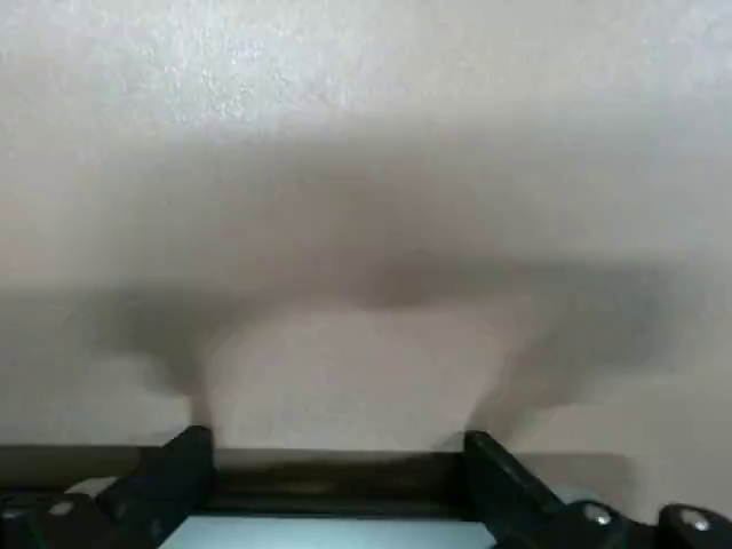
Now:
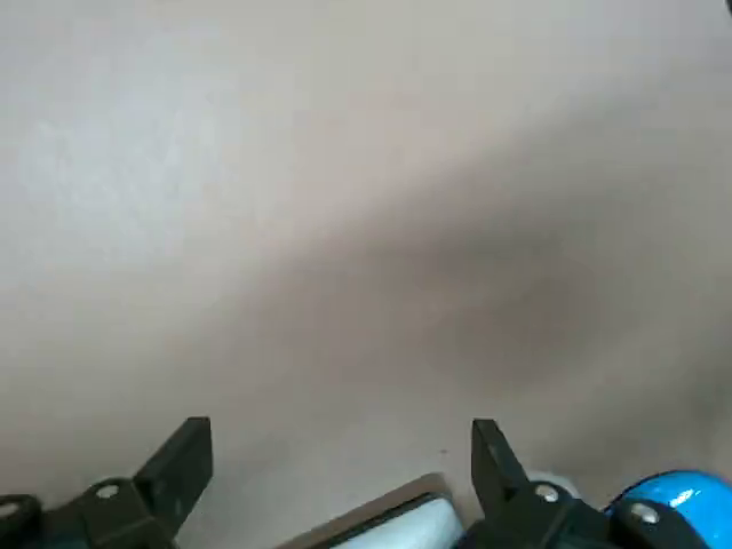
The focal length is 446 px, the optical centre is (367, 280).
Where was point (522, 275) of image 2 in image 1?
out of view
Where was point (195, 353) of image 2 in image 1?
[173, 208]
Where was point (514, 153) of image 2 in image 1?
out of view
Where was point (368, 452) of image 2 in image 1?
out of view
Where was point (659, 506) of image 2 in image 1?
on the gripper
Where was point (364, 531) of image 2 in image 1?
out of view
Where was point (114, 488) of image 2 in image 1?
on the gripper
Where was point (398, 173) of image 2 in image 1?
out of view
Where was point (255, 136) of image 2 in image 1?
out of view
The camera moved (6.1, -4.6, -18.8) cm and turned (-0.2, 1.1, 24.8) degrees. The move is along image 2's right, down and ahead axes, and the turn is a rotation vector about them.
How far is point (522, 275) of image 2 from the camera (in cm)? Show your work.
In image 1: out of view, so can't triangulate
Estimated depth ~ 31.4 cm
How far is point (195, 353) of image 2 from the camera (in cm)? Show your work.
In image 1: (173, 208)
Lens distortion: small
With the camera's turn undone = (173, 208) rotated by (0.2, -1.1, -24.8) degrees = (150, 296)
Shift in y = 296 - 353 = -57 px
Pixels from centre = 296 - 280 = 16 px
Depth = (focal length * move down - pixels from centre * move ahead) / shift = (446 * (-4.6) - 16 * (-18.8)) / (-57) = (-2051.6 - (-300.8)) / (-57) = -1750.8 / (-57) = 30.7 cm
